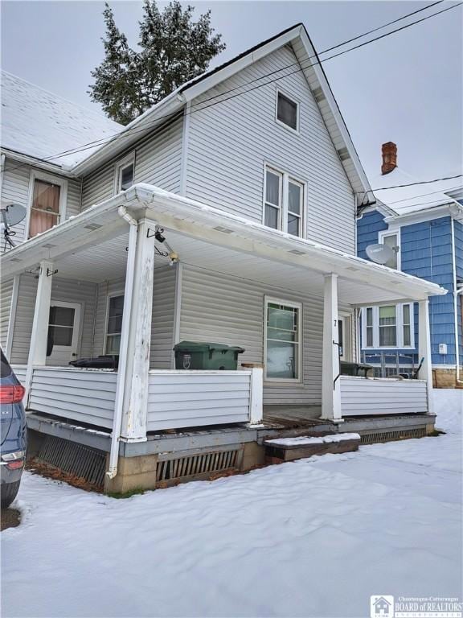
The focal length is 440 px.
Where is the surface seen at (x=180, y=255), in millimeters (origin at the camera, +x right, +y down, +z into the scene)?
(-874, -915, 7539)

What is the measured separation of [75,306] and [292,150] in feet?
21.0

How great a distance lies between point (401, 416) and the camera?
9.13 m

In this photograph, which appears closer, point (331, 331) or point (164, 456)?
point (164, 456)

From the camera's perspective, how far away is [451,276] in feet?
48.7

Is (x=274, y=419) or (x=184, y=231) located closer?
(x=184, y=231)

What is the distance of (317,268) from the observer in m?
7.58

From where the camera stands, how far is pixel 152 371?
17.3 ft

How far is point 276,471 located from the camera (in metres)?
5.73

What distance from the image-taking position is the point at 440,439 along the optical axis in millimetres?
9039

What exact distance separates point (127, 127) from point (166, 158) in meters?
1.44

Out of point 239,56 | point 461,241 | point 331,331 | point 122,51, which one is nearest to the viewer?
point 331,331

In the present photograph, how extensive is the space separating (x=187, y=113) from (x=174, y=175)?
48.6 inches

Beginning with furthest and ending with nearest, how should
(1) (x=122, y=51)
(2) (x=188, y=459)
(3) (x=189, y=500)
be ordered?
(1) (x=122, y=51) > (2) (x=188, y=459) > (3) (x=189, y=500)

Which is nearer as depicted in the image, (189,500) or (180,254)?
(189,500)

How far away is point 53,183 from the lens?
11.2 m

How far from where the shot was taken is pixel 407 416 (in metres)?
9.18

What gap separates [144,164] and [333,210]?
5077 mm

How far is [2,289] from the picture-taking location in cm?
1009

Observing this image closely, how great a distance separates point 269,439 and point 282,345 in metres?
3.91

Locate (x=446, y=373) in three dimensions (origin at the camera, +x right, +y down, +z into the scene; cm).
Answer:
(706, 212, 1445)

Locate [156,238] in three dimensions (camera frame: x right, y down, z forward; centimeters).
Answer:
(-102, -96, 598)

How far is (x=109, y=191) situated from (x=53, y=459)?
21.4ft
